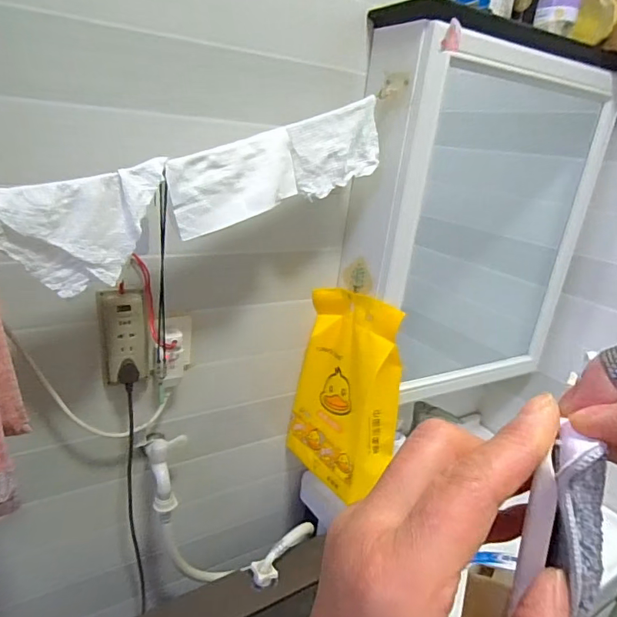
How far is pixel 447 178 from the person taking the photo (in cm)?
126.4

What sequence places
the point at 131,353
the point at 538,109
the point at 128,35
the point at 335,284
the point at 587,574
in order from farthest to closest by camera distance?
the point at 538,109
the point at 335,284
the point at 131,353
the point at 128,35
the point at 587,574

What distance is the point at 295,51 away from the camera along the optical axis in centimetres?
77.2

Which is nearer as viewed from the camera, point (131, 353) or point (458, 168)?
point (131, 353)

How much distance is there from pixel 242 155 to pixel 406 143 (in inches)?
10.98

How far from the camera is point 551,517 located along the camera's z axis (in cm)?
16.8

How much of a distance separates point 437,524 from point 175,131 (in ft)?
2.257

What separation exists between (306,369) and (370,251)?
27.3 centimetres

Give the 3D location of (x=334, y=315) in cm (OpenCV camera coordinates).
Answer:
(4.5, 1.2, 89.6)

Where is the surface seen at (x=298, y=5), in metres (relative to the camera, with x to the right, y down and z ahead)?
(-0.020, -0.485, 0.749)

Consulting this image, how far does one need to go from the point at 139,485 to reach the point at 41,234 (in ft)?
1.694

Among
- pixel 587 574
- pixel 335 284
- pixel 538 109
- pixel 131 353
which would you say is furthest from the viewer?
pixel 538 109

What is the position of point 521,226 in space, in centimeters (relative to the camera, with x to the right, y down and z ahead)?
(53.8, -20.9, 123.9)

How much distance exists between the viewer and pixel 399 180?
758 millimetres

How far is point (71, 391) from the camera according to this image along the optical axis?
2.201ft

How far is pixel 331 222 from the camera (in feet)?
2.808

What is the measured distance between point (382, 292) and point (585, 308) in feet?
1.901

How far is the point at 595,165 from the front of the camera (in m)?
1.012

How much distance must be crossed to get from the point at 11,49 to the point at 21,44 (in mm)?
15

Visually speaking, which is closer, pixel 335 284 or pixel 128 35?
pixel 128 35

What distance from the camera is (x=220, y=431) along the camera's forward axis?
897 mm

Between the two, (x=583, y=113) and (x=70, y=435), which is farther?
(x=583, y=113)

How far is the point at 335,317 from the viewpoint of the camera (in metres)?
0.894
